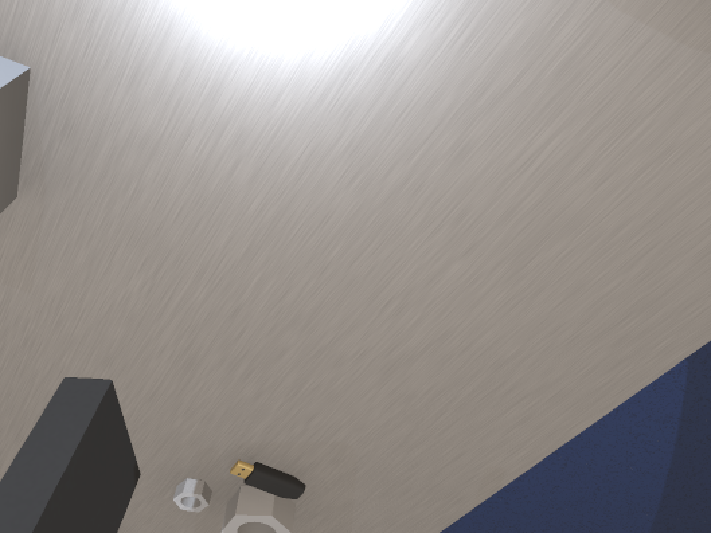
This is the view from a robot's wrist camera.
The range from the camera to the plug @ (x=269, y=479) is 0.239 meters.
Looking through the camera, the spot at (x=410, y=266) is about 0.184 meters away.
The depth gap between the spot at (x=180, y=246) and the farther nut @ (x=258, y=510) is 0.060 meters.
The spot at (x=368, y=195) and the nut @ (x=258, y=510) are 0.145 meters apart.
